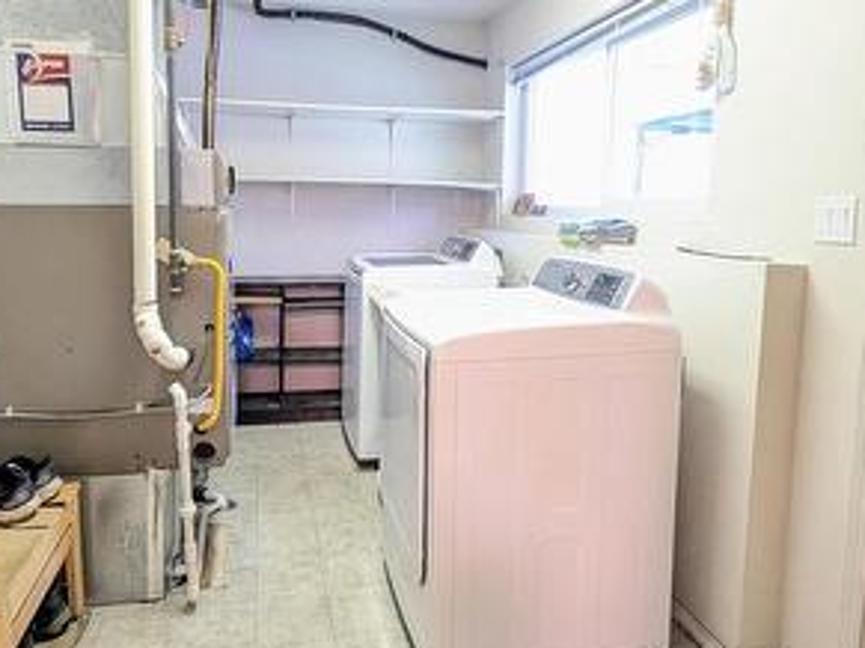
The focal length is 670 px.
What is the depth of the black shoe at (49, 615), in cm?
186.8
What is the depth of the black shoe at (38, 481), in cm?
190.3
